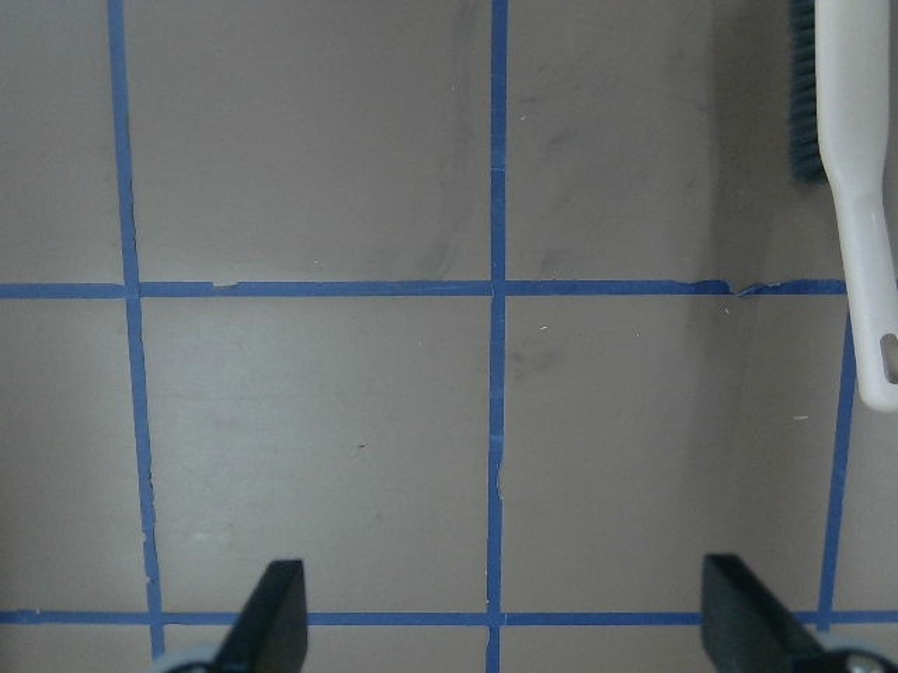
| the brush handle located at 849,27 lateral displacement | Right: 8 inches. |
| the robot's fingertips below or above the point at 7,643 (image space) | Above. |
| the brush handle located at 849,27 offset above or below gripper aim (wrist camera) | Up: 8 inches. |
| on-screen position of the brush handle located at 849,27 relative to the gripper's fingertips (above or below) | Above. |
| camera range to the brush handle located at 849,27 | 14 inches. |
